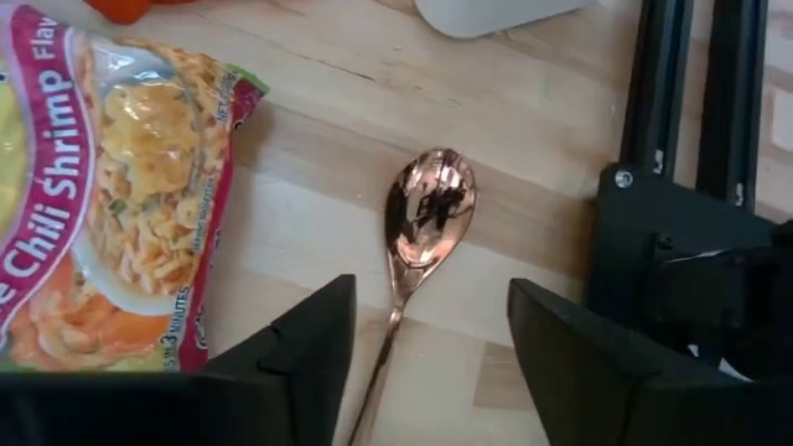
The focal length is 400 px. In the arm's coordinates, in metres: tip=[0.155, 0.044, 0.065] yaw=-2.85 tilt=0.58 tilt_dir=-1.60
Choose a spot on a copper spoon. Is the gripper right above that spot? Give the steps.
Copper spoon: at (415, 248)
Spot straight below the gripper: (383, 295)
Error right in the image ≈ 0.013 m
Error up in the image ≈ 0.021 m
Image right, in the arm's axes = (cos(yaw), sin(yaw)) = (cos(-2.85), sin(-2.85)) = (-0.958, -0.287)
Image up, in the arm's axes = (-sin(yaw), cos(yaw)) = (0.287, -0.958)
Move = error right × image right + error up × image up = 0.013 × (-0.958, -0.287) + 0.021 × (0.287, -0.958) = (-0.006, -0.024) m
Target = tip + move = (0.155, 0.044) + (-0.006, -0.024) = (0.149, 0.020) m
Length of the move = √((-0.006)² + (-0.024)²) = 0.025 m
Lined up (within 0.02 m)? 0.025 ≥ 0.02, so no
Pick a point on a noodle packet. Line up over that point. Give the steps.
Noodle packet: at (112, 197)
Spot straight below the gripper: (383, 295)
Error right in the image ≈ -0.101 m
Error up in the image ≈ 0.032 m
Image right, in the arm's axes = (cos(yaw), sin(yaw)) = (cos(-2.85), sin(-2.85)) = (-0.958, -0.287)
Image up, in the arm's axes = (-sin(yaw), cos(yaw)) = (0.287, -0.958)
Move = error right × image right + error up × image up = -0.101 × (-0.958, -0.287) + 0.032 × (0.287, -0.958) = (0.106, -0.002) m
Target = tip + move = (0.155, 0.044) + (0.106, -0.002) = (0.261, 0.042) m
Length of the move = √(0.106² + (-0.002)²) = 0.106 m
Lined up before moving (within 0.02 m)? 0.106 ≥ 0.02, so no
